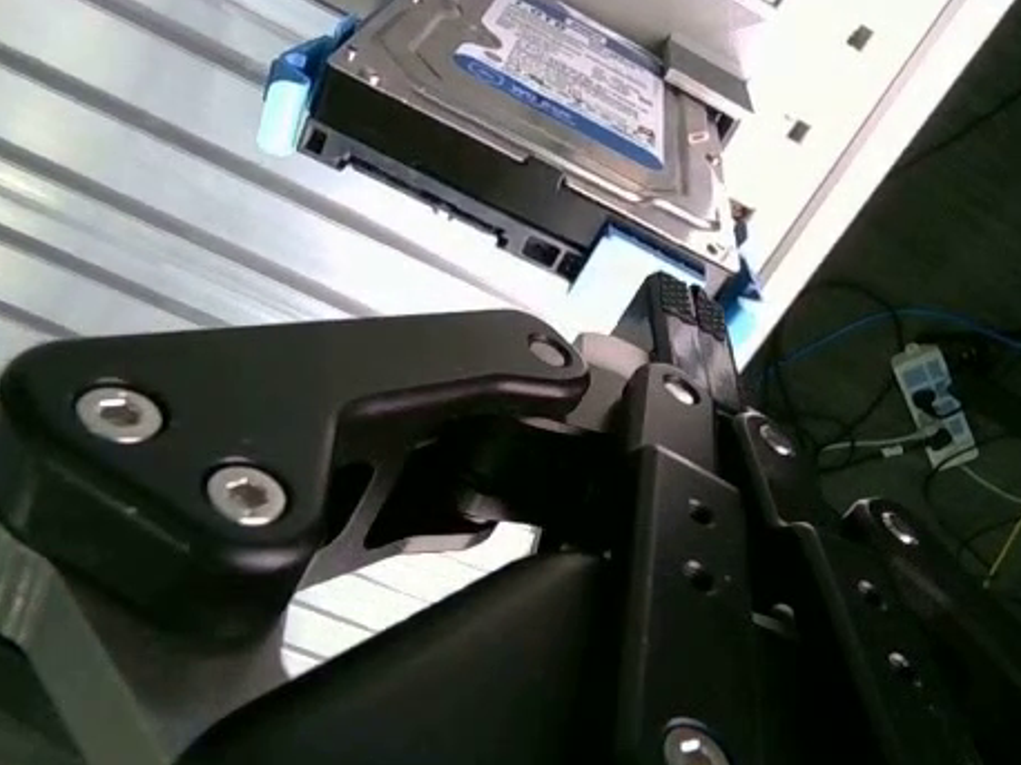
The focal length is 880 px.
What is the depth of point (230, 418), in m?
0.078
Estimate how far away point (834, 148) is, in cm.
34.6
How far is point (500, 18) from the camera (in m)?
0.255
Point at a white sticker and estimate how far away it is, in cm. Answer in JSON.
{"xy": [560, 63], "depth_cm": 25.0}
